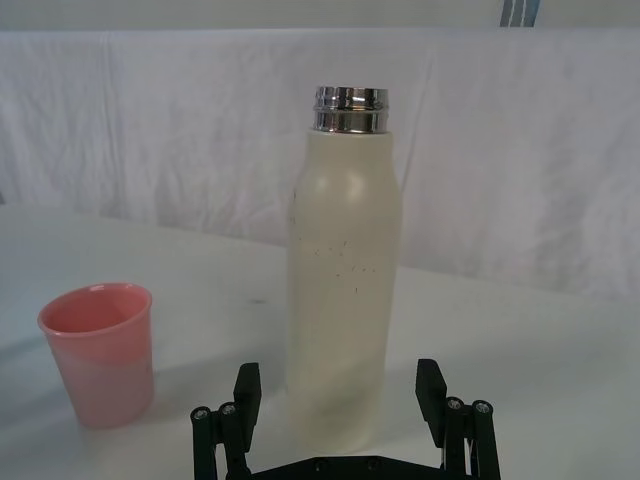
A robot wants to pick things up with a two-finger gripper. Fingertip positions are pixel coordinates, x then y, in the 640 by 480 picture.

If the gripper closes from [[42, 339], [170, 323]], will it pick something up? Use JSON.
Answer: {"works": true}

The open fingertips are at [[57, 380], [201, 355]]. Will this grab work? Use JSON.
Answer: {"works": false, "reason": "finger_hits_object"}

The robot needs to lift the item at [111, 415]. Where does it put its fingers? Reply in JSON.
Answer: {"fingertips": [[27, 361], [170, 323]]}

